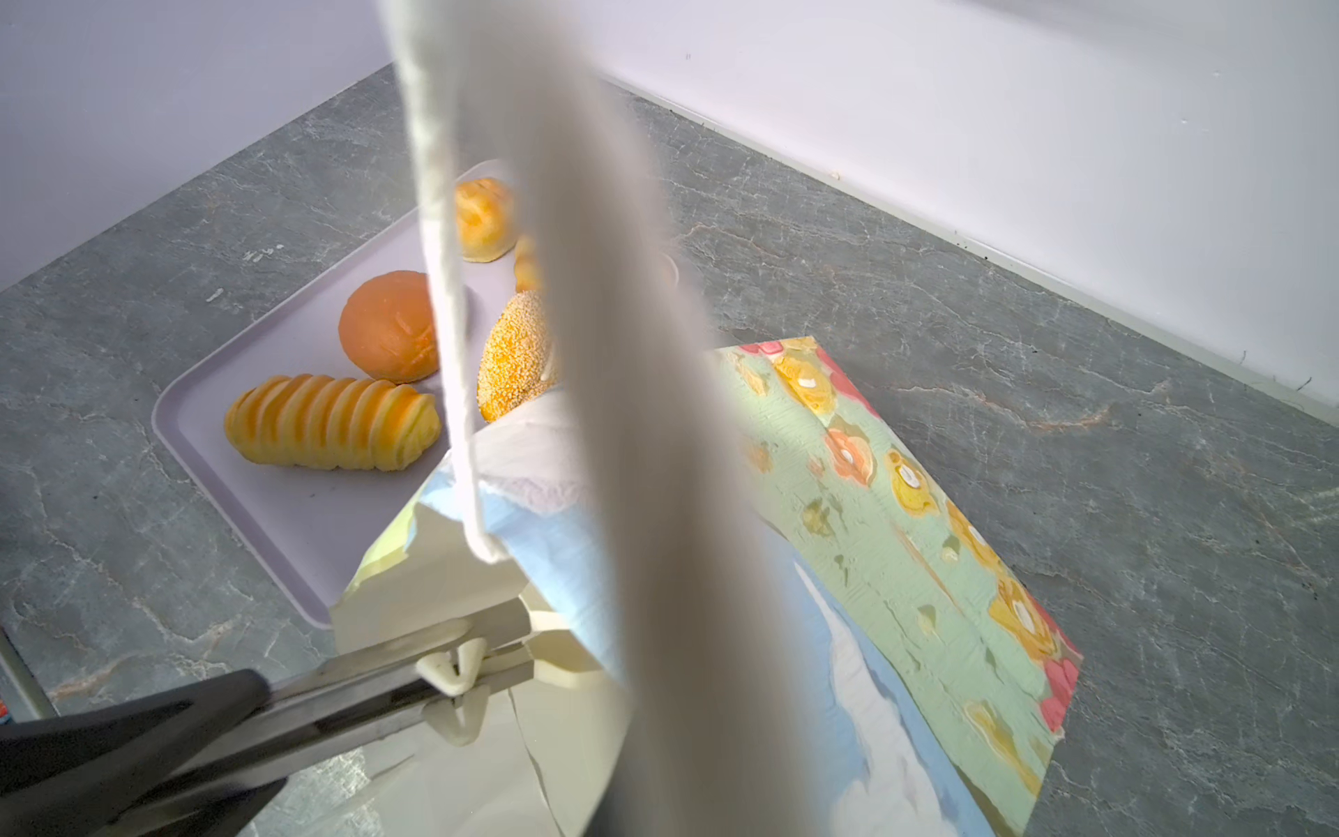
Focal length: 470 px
Operator: Let me know whether the smooth golden bun seen at <485, 210> exceeds 100 mm in width. Yes or no?
Robot: no
Operator: Identify the one closer to the camera: the smooth golden bun seen at <485, 210> or the long ridged yellow loaf.
Robot: long ridged yellow loaf
